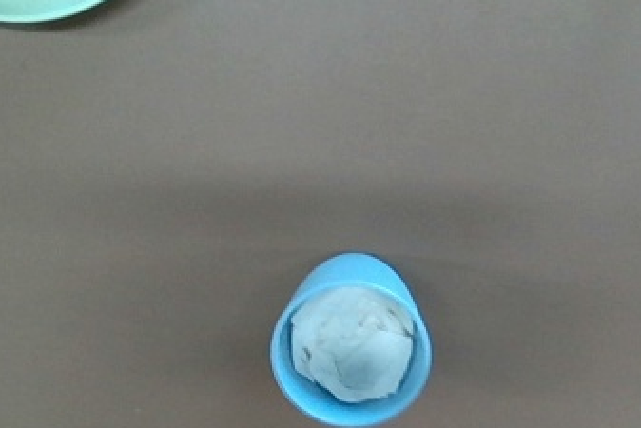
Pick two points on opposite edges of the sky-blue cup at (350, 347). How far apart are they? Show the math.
Physical size ≈ 8.4 cm
Edge pixels: (294, 404), (408, 290)
Apparent size = sqrt((408 - 294)^2 + (404 - 290)^2) = 161 px
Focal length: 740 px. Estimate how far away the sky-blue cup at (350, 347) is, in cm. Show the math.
Distance = focal length * physical size / apparent size = 740 * 8.4 / 161 = 38.6 cm
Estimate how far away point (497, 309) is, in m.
0.468
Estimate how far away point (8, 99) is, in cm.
42.9
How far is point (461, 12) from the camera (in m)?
0.413
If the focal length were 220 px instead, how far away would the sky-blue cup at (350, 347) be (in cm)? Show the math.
Distance = focal length * physical size / apparent size = 220 * 8.4 / 161 = 11.5 cm
